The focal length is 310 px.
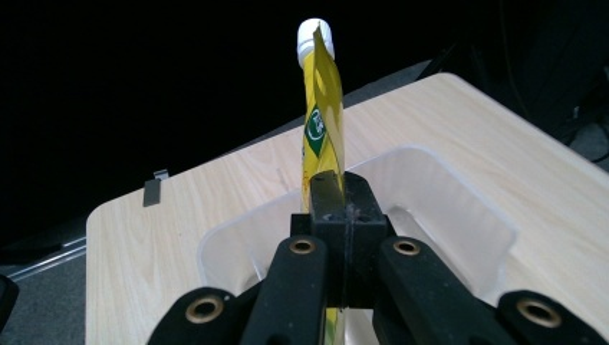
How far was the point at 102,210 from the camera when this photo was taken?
1.360 ft

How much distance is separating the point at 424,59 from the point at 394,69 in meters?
0.17

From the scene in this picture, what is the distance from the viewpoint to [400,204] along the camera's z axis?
0.37m

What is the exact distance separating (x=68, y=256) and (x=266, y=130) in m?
0.86

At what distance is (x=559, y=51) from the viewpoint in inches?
40.80

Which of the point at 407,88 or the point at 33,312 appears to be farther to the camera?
the point at 33,312

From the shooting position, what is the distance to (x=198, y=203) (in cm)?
40.6

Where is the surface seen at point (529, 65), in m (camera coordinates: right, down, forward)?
(0.823, -0.392, 1.133)

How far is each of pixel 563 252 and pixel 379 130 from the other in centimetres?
25.6

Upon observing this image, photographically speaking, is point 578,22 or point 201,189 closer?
point 201,189

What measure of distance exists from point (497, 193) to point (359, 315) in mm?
223

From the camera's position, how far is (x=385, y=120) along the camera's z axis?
476 millimetres

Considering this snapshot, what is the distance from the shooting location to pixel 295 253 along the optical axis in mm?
67

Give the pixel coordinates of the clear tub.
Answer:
(460,214)

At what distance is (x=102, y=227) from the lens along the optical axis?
396mm

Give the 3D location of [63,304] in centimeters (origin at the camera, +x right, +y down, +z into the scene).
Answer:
(-78.5, 42.9, 101.2)

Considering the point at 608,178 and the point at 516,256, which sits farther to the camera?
the point at 608,178

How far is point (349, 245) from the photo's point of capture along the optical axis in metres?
0.08
